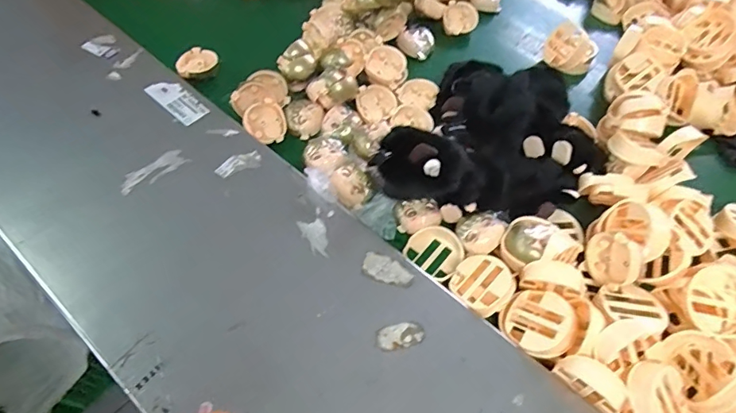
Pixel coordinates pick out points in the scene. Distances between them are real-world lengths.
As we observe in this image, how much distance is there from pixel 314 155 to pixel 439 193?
148mm

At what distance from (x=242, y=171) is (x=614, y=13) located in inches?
22.73

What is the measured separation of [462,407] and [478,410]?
0.51 inches

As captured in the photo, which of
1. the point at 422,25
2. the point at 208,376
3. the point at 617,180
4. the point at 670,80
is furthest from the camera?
the point at 422,25

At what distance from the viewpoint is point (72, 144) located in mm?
481

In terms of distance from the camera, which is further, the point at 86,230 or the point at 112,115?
the point at 112,115

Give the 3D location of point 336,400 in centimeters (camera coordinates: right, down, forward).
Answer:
(-2.5, 15.4, 36.4)

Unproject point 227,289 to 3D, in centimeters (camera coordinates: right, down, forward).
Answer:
(-12.5, 7.4, 40.8)

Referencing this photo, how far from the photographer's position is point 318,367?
377 mm

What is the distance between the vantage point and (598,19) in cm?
67.1

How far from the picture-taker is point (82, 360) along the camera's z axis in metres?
0.671

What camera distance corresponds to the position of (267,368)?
1.221ft

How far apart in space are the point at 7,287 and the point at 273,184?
39.8cm

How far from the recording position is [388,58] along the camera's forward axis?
1.854ft

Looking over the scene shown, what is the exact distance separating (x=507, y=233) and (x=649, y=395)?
17.1cm

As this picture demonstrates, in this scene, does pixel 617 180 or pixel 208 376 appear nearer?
pixel 208 376

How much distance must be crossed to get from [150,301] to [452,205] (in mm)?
294

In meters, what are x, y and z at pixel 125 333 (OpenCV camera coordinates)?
(-0.202, 0.105, 0.381)

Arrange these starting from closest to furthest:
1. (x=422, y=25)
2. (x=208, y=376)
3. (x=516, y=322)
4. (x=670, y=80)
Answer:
(x=208, y=376) → (x=516, y=322) → (x=670, y=80) → (x=422, y=25)

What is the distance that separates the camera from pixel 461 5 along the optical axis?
63.6 cm

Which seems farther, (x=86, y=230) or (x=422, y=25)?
(x=422, y=25)

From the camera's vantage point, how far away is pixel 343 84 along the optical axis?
1.747ft

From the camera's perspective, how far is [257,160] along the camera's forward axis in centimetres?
48.3
